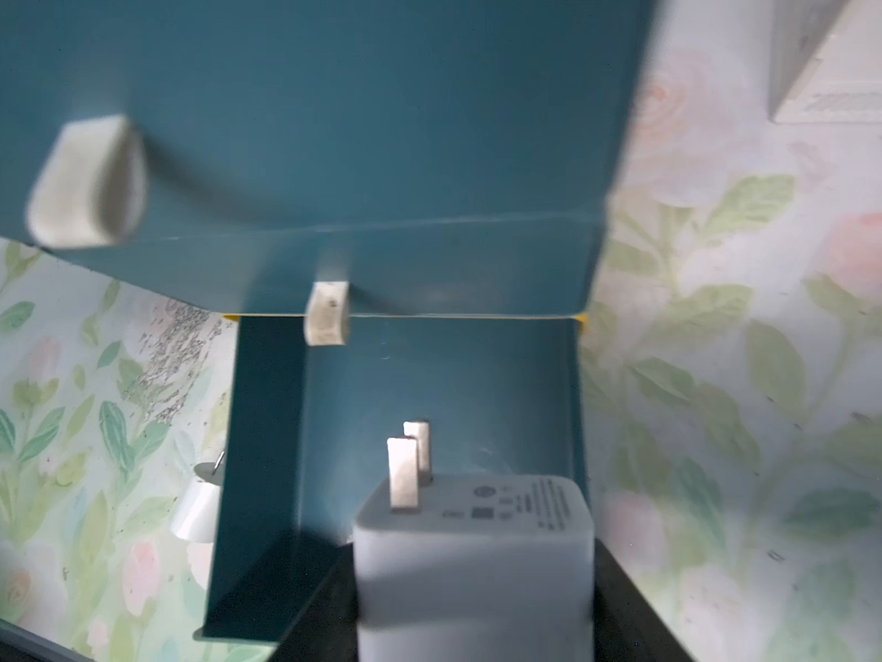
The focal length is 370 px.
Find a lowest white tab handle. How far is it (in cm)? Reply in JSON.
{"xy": [86, 203], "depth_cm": 6.0}
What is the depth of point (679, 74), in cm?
24.9
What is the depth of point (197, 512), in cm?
25.4
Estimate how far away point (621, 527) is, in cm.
20.1
